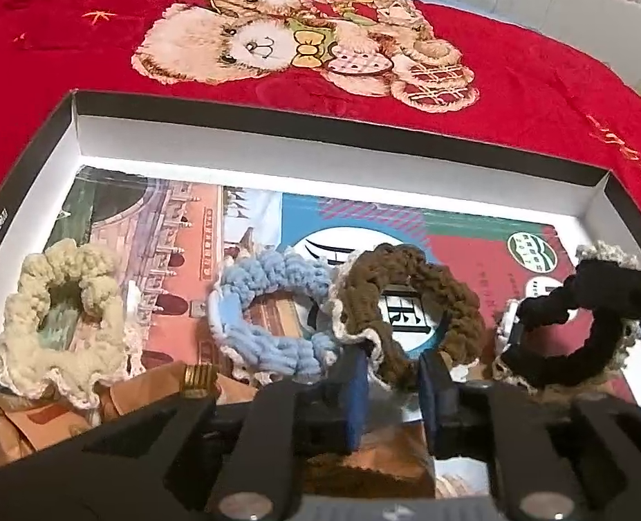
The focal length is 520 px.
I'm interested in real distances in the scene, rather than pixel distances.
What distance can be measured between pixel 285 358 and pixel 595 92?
0.515 meters

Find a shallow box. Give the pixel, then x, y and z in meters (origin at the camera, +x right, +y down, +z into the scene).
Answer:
(337, 130), at (0.008, -0.068, 0.263)

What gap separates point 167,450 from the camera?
0.076 metres

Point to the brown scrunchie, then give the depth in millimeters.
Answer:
(406, 306), 203 millimeters

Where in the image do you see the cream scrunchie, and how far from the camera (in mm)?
(60, 327), 179 mm

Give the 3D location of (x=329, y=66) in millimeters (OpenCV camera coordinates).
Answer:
(4, -157, 399)

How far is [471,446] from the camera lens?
9.5cm

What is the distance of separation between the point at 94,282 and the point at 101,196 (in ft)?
0.227

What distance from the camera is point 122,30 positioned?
0.373 meters

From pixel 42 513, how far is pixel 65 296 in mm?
138

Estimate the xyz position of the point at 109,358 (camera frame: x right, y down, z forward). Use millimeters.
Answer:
(-70, 32, 158)

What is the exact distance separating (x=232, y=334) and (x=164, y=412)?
0.268 feet

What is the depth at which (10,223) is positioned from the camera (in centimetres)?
18.6

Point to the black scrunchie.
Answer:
(565, 348)

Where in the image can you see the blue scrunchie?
(267, 327)

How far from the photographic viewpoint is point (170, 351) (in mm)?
184

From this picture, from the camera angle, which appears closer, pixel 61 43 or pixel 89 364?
pixel 89 364

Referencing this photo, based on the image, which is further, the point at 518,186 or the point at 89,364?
the point at 518,186

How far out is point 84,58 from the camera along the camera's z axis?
13.17 inches

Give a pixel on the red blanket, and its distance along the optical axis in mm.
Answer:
(544, 85), 476 mm

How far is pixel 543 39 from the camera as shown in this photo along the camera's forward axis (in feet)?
1.968

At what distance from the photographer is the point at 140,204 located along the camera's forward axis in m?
0.232

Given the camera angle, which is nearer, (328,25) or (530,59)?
(328,25)
